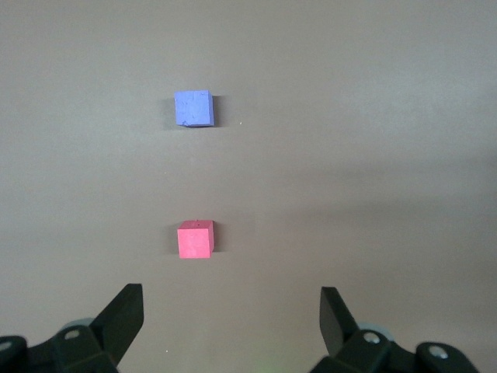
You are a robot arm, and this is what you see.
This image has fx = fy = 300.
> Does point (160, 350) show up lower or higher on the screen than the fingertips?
lower
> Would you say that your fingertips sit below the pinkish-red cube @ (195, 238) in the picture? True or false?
true
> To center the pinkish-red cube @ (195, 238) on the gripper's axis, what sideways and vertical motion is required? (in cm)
left by 9.7; down by 6.7
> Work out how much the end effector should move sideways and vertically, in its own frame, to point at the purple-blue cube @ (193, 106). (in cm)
left by 9.2; up by 17.6
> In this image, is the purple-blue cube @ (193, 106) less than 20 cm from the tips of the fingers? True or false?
false
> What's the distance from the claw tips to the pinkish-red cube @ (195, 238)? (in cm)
42.3
